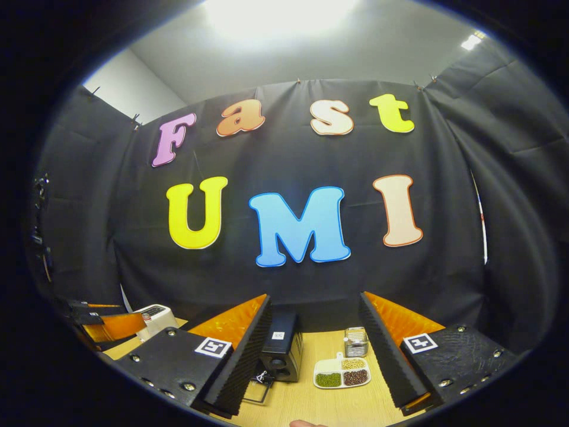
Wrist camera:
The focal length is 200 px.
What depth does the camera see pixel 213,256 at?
68.0cm
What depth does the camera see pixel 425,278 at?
55.5cm
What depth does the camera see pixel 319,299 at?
61.3cm
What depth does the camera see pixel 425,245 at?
56.5cm
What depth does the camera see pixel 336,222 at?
62.1cm
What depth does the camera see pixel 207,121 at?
75.4cm
